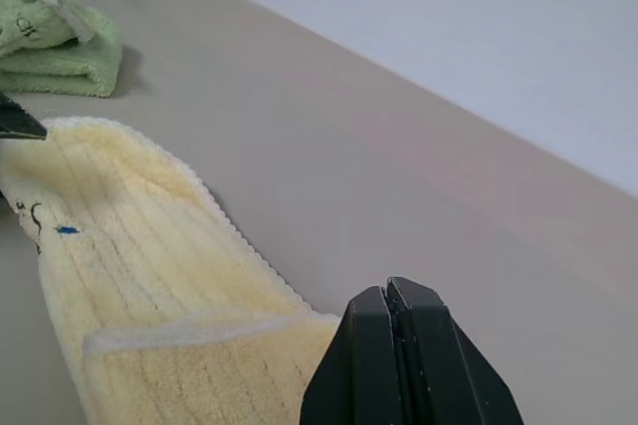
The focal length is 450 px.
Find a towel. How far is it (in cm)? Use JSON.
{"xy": [194, 352], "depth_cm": 16.1}
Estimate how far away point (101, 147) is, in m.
0.274
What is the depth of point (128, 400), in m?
0.145
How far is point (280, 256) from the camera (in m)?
0.262
